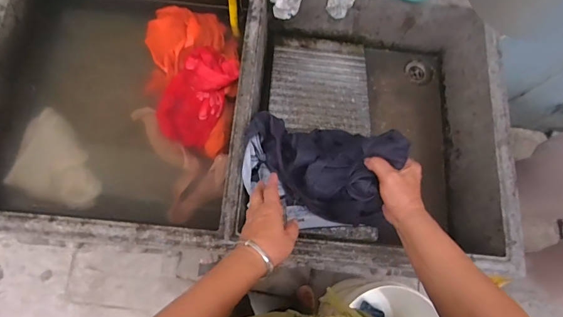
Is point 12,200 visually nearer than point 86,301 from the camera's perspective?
Yes

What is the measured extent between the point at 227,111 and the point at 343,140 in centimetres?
24.4

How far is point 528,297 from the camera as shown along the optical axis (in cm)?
130.6

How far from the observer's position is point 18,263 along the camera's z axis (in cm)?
124.8

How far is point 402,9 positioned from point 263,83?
34.1 centimetres

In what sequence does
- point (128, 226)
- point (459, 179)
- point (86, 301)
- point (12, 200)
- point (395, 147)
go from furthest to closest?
point (86, 301)
point (459, 179)
point (12, 200)
point (128, 226)
point (395, 147)

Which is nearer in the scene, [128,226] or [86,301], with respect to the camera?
[128,226]

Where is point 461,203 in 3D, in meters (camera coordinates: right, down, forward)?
(0.372, 0.091, 0.753)

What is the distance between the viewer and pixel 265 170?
0.658 m

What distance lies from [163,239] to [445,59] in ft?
2.456

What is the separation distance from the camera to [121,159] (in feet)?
2.393

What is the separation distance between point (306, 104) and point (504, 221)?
420 mm

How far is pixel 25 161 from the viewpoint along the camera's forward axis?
696mm

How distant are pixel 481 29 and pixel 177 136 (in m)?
0.666

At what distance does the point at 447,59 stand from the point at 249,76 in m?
0.504

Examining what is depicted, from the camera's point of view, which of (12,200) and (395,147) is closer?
(395,147)

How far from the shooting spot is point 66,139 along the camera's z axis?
0.724 meters

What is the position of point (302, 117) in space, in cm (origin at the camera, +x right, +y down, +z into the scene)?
(4.3, -8.7, 74.5)

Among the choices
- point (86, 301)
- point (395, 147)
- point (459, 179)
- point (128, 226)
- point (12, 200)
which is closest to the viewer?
point (395, 147)

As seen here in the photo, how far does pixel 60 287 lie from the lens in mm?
1240

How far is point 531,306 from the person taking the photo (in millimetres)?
1305

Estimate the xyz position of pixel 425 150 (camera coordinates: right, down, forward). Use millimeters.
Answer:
(340, -20, 855)

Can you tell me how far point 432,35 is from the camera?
0.833 meters
